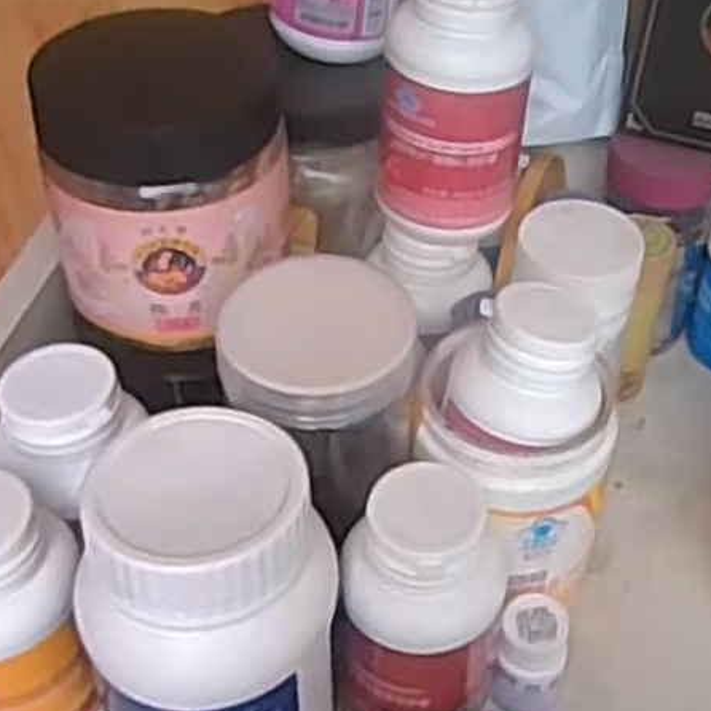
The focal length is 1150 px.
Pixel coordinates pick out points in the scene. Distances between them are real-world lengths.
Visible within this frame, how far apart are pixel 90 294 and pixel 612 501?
23.7cm

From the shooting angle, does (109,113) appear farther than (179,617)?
Yes

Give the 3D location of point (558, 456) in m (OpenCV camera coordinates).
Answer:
(0.068, 0.034, 0.383)

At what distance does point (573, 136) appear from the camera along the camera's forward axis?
49.8cm

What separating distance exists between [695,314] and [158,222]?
28.0 centimetres

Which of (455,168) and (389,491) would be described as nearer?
(389,491)

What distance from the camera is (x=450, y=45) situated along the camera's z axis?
1.273 feet

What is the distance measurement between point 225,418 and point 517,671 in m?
0.15

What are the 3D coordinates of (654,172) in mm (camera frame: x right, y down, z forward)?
(133, -82, 500)

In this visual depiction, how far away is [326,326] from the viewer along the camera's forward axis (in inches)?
14.63

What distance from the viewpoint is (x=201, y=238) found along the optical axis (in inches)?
15.59

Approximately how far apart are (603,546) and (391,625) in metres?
0.15

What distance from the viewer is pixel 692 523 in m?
0.49

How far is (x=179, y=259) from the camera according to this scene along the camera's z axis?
1.309ft

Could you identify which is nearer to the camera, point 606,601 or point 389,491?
point 389,491

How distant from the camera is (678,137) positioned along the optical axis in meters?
0.49

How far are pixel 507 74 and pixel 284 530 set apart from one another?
0.18m

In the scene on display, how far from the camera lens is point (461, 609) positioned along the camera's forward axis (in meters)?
0.36

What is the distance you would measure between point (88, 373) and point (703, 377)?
302 millimetres

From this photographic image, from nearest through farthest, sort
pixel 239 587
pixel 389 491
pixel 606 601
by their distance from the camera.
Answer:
1. pixel 239 587
2. pixel 389 491
3. pixel 606 601

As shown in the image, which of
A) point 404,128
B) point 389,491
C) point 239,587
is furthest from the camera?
point 404,128

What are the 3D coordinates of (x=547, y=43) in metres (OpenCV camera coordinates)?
(0.080, -0.131, 0.469)

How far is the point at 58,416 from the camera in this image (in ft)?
1.27
